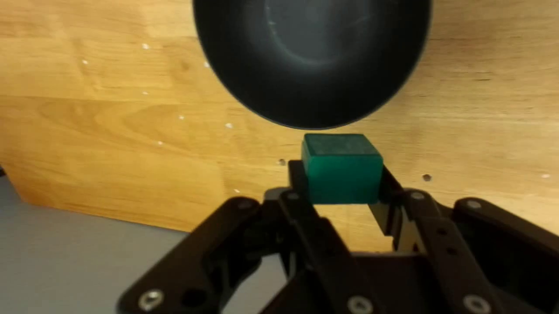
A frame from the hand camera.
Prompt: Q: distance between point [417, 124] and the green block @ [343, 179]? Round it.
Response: 20 centimeters

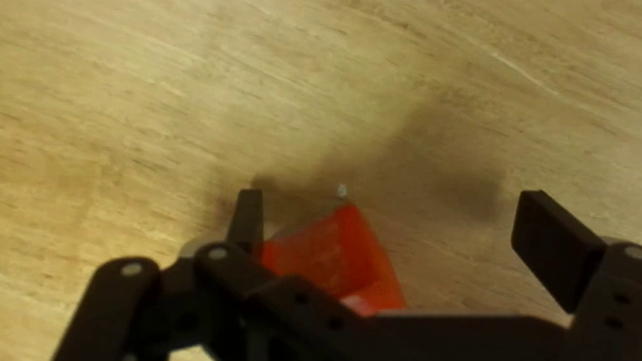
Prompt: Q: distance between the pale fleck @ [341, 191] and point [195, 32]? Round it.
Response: 7 centimeters

